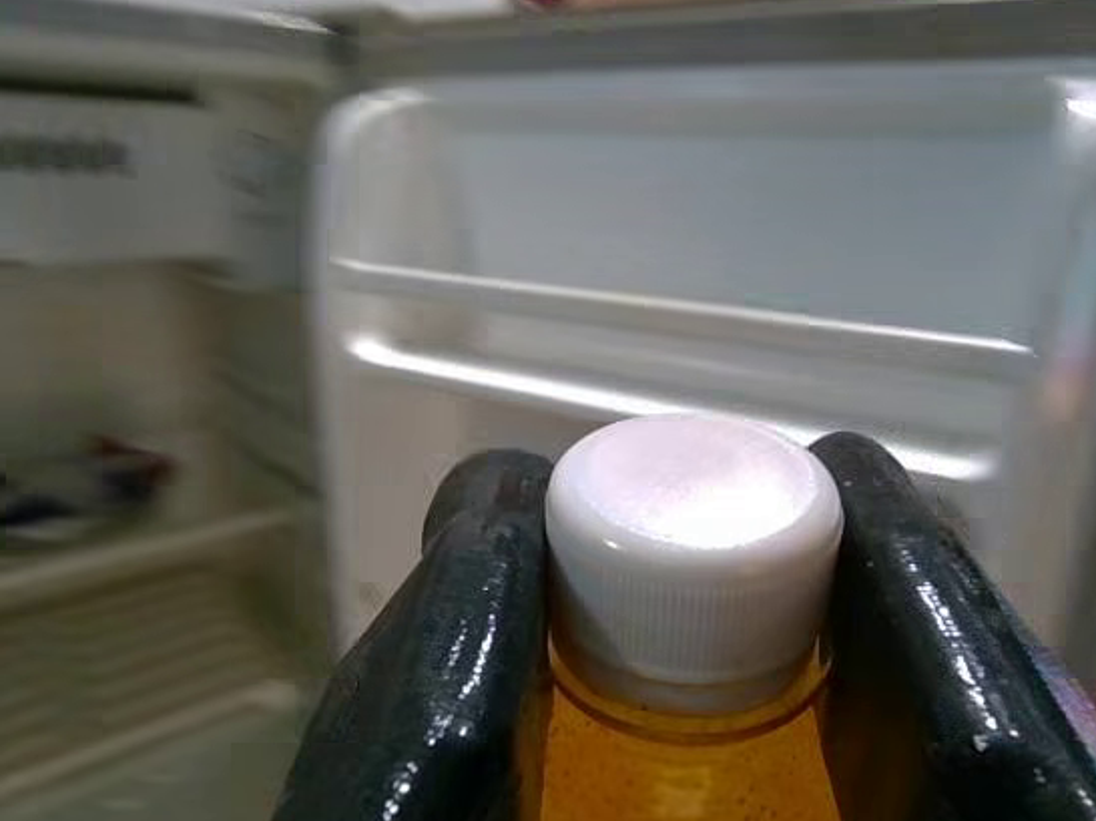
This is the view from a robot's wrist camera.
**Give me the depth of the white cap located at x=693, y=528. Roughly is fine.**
Approx. 7 cm

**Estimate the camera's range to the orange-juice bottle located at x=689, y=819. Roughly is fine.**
Approx. 8 cm

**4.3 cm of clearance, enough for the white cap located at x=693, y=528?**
Yes

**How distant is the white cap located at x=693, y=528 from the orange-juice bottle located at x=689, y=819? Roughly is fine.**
Approx. 3 cm

